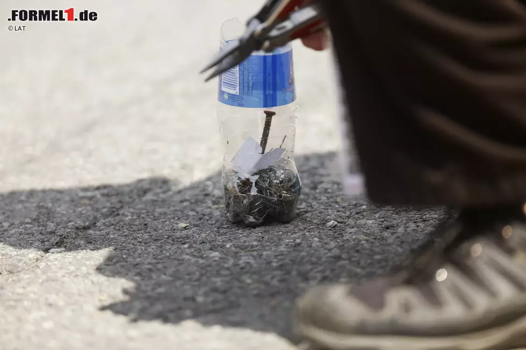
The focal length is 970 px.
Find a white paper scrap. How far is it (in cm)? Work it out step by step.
Location: (254, 158)
Endpoints: (232, 163), (284, 151)
Apparent size = √((284 - 232)² + (163 - 151)²) = 53 px
True size ≈ 4.6 cm
Distance = focal length · true size / apparent size = 970 · 4.6 / 53 = 84.2 cm
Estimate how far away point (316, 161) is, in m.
1.013
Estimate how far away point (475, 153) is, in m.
0.601
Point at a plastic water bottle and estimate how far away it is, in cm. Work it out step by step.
Location: (258, 133)
Endpoints: (236, 17), (262, 222)
Apparent size = √((262 - 236)² + (222 - 17)²) = 207 px
True size ≈ 17.6 cm
Distance = focal length · true size / apparent size = 970 · 17.6 / 207 = 82.5 cm
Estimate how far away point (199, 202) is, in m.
0.911
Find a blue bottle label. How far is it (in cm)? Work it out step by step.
Location: (260, 80)
Endpoints: (218, 95), (293, 69)
Apparent size = √((293 - 218)² + (95 - 69)²) = 79 px
True size ≈ 6.7 cm
Distance = focal length · true size / apparent size = 970 · 6.7 / 79 = 82.3 cm
